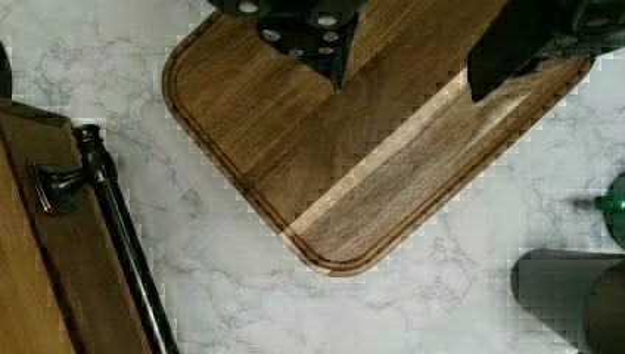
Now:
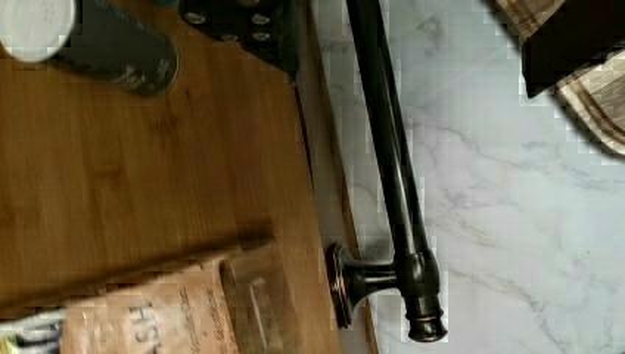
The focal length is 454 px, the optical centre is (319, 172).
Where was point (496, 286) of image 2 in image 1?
out of view
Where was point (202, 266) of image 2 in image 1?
out of view
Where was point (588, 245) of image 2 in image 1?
[322, 338]
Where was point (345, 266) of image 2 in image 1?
out of view
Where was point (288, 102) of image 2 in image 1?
[54, 312]
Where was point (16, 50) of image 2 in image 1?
out of view
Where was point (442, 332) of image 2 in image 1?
out of view
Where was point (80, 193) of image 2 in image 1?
out of view
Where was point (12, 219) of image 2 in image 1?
out of view
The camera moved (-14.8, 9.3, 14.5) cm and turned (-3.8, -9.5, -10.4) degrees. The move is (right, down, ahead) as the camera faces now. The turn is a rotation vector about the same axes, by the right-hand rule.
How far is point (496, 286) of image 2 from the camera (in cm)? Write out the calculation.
Same point in image 1: out of view, so can't triangulate
Estimated depth ≈ 35.7 cm
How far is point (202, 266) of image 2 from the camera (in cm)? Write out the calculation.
Same point in image 1: out of view, so can't triangulate
Estimated depth ≈ 22.4 cm
